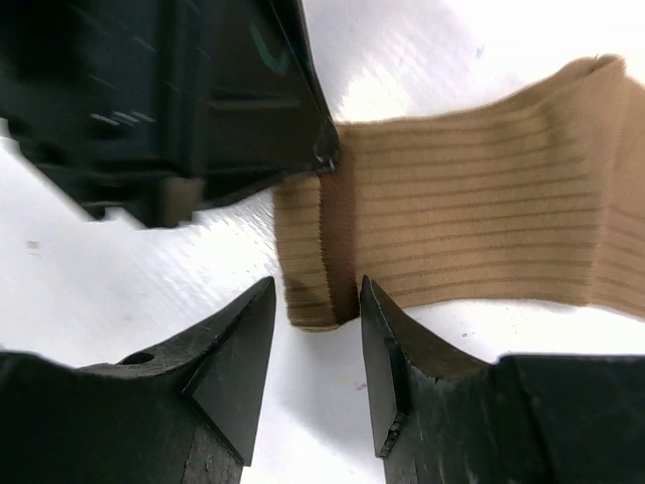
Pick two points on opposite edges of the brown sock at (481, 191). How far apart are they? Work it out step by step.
True size ≈ 13.6 cm
Endpoints: (275, 205), (611, 183)
Size in the image = sqrt((611 - 275)^2 + (205 - 183)^2) = 337 px
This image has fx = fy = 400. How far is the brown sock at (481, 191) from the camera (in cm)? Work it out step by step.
Depth = focal length * true size / size in the image = 400 * 13.6 / 337 = 16.1 cm
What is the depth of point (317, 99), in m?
0.132
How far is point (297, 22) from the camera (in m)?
0.106
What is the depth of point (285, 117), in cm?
12.2
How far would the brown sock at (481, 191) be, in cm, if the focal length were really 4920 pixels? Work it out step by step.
Depth = focal length * true size / size in the image = 4920 * 13.6 / 337 = 198.6 cm
